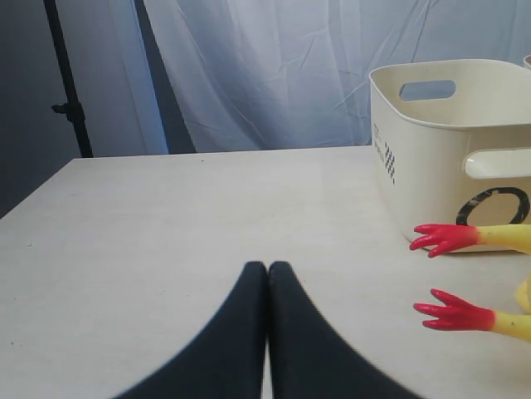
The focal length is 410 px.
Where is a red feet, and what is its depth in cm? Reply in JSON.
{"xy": [460, 315], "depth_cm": 24.8}
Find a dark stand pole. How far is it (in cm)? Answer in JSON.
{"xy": [72, 108], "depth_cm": 78.5}
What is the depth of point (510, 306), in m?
0.357
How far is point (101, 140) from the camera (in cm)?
109.9
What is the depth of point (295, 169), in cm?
62.8
